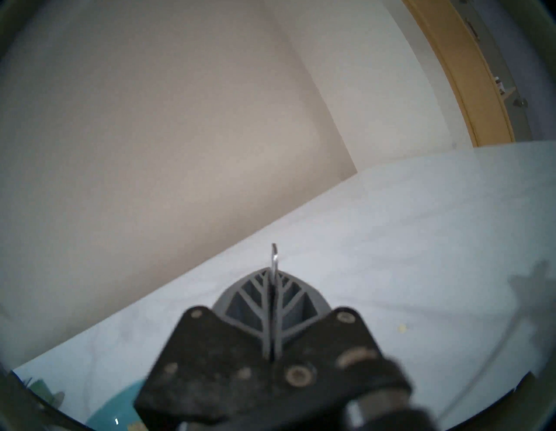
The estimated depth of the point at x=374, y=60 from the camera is 655 millimeters.
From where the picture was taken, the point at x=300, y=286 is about 99 millimeters away.
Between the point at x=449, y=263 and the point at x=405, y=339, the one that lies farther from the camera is the point at x=449, y=263.
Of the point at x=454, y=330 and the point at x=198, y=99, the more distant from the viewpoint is the point at x=198, y=99.
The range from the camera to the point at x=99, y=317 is 815 millimeters.
